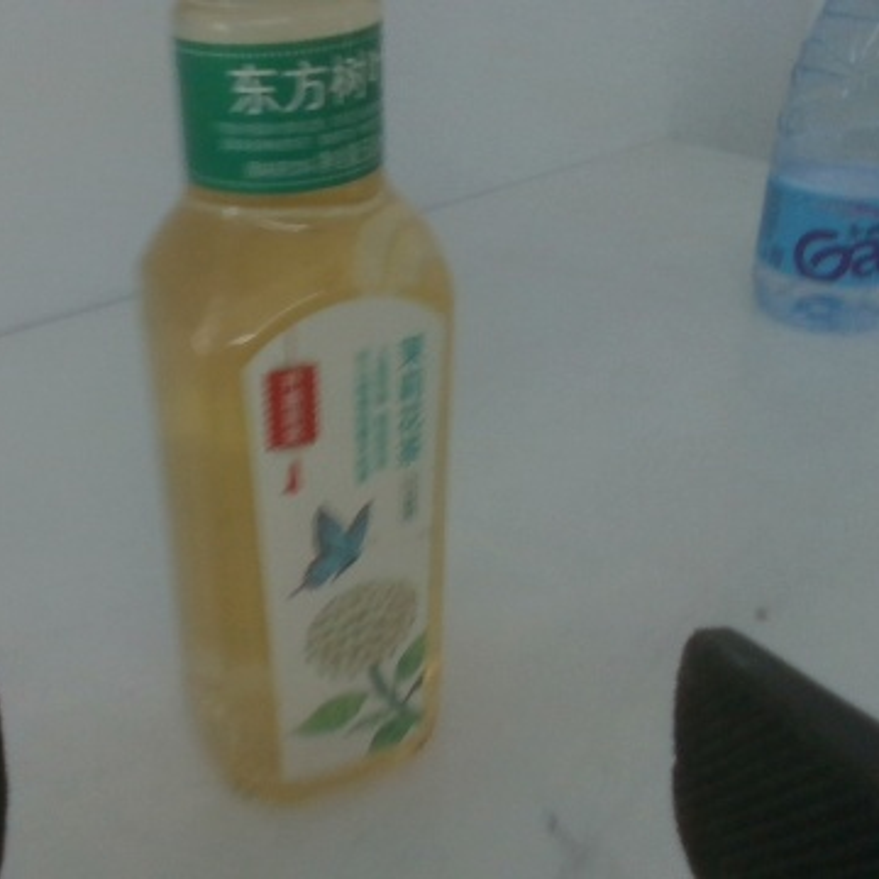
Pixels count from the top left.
**Question:** my fingertips and the bottle @ column 860, row 133: how far apart? A rough figure will do. Reply in plain English.
**Answer:** The distance from the fingertips to the bottle @ column 860, row 133 is 16 in.

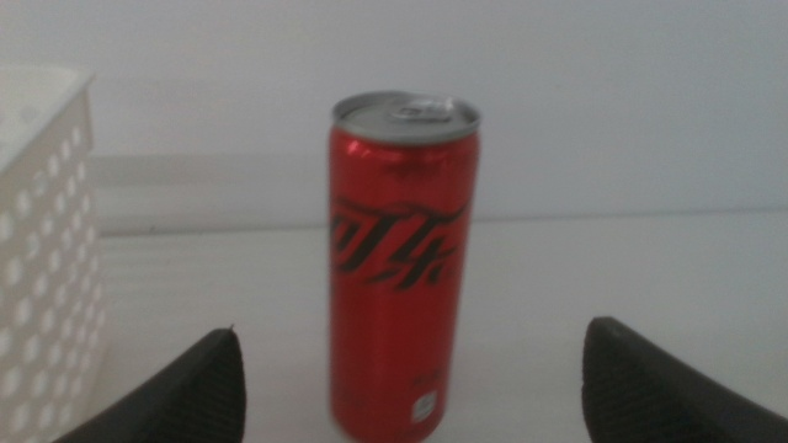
**Question:** my fingertips and the basket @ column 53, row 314: how far apart? A rough figure will do. Reply in plain English.
**Answer:** The distance from the fingertips to the basket is 7 in.

